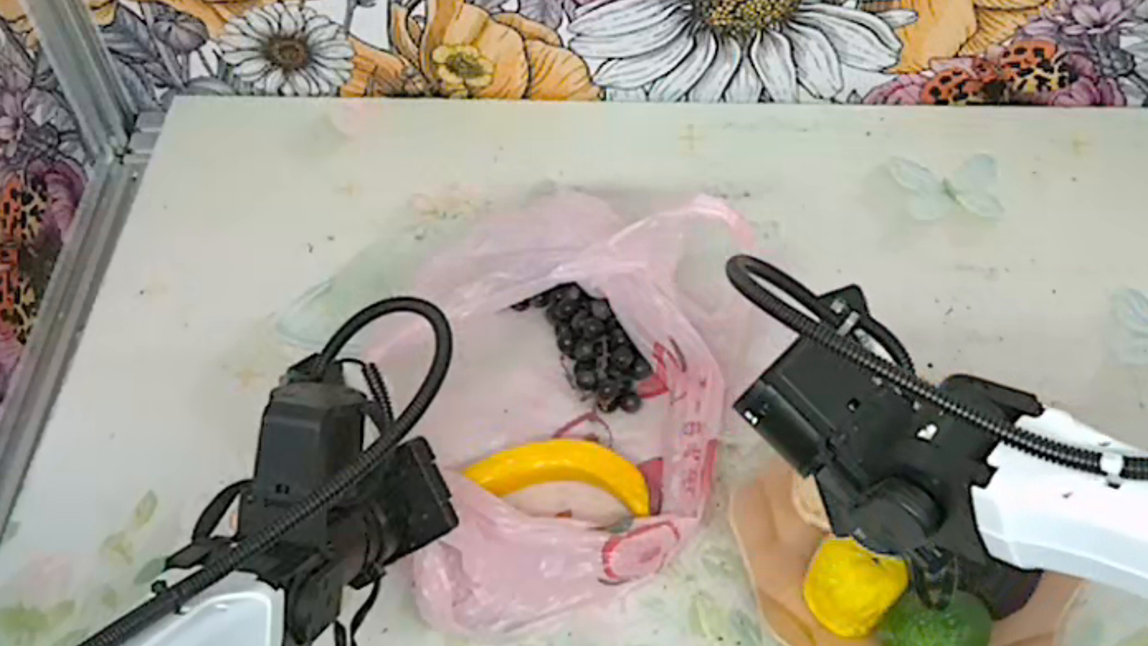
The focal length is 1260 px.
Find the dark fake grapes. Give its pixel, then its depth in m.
(607, 362), 1.020 m
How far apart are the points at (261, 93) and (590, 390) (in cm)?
50.1
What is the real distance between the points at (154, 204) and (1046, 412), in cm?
88.8
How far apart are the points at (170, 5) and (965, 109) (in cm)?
78.2
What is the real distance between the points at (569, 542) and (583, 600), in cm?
6.1
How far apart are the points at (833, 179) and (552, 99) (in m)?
0.294
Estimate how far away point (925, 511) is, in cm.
60.1
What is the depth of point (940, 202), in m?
1.190
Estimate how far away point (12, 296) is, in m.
1.104
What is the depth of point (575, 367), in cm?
102.5
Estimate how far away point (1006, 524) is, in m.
0.580
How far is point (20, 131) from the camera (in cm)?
111.7
